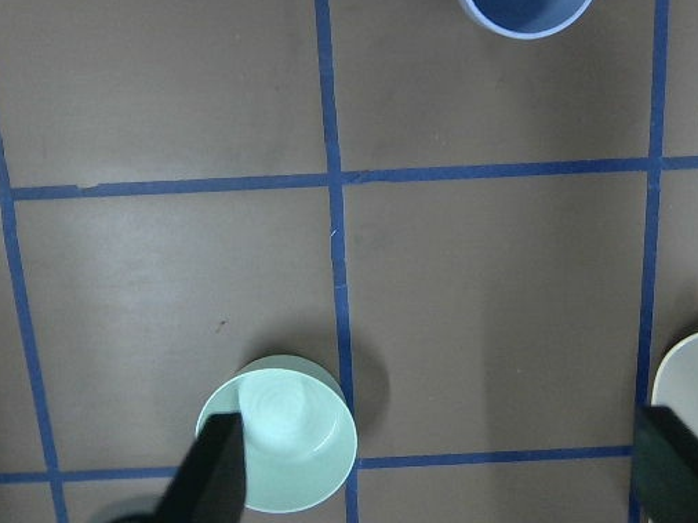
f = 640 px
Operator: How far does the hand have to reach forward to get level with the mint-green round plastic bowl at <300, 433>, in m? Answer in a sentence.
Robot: The fingertips would come level with the mint-green round plastic bowl at <300, 433> after a forward move of 0.340 m.
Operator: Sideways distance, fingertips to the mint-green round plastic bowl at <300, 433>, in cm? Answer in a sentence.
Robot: For the fingers to line up with the mint-green round plastic bowl at <300, 433>, the hand should shift 8.6 cm to the left.
